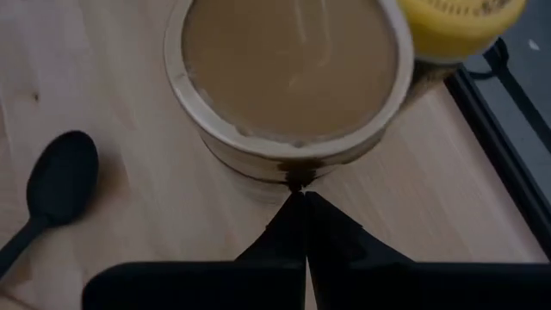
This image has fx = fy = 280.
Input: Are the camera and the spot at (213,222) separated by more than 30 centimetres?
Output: No
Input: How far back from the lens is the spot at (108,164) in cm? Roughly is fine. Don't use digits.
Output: Thirty-two centimetres
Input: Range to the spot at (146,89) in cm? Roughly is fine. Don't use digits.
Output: Eighteen centimetres
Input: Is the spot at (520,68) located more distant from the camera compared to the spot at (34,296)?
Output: Yes
